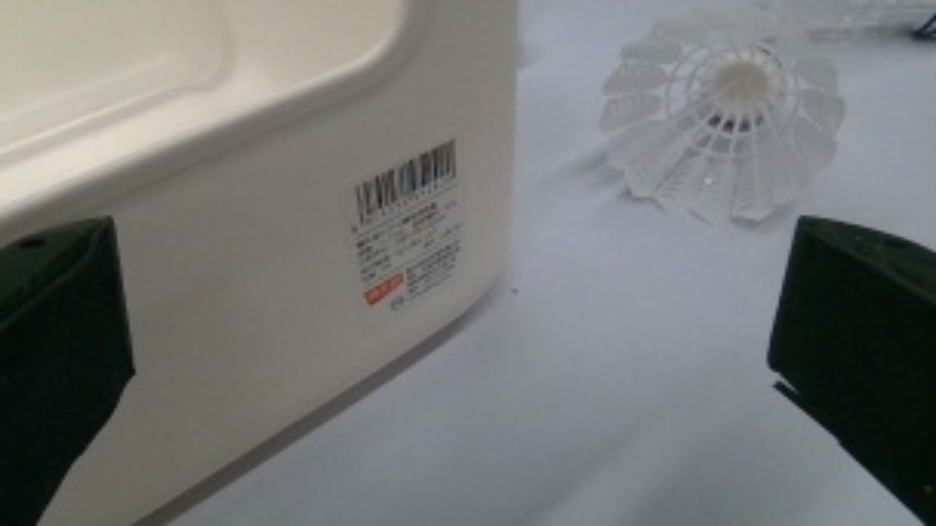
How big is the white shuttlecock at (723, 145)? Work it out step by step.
True size ≈ 6.1 cm
Opposite edges: (723, 13), (723, 219)
Size in the image = 219 - 13 = 206 px
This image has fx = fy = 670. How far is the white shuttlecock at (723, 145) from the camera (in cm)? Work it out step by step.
Depth = focal length · true size / size in the image = 670 · 6.1 / 206 = 19.8 cm
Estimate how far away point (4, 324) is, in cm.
6.2
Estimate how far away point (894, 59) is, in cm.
26.7
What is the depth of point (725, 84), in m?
0.195
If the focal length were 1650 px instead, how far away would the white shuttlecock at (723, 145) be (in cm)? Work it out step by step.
Depth = focal length · true size / size in the image = 1650 · 6.1 / 206 = 48.9 cm
